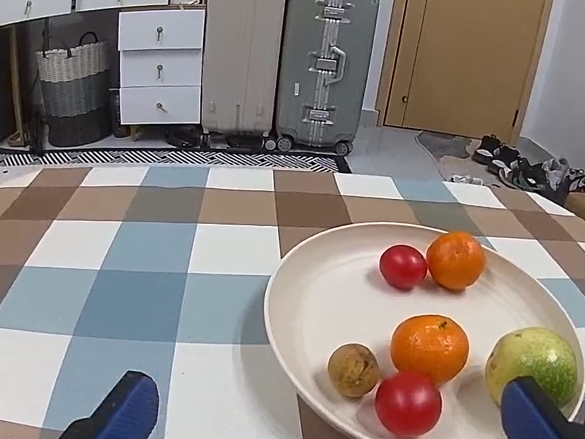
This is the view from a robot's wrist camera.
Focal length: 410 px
**Question:** Quick check: width of the small brown fruit at <353, 369>?
**Answer:** about 0.028 meters

**Question:** What depth would a depth sensor at the camera report for the small brown fruit at <353, 369>?
**Answer:** about 0.225 meters

**Question:** depth from camera for the cream plate
**Answer:** about 0.310 meters

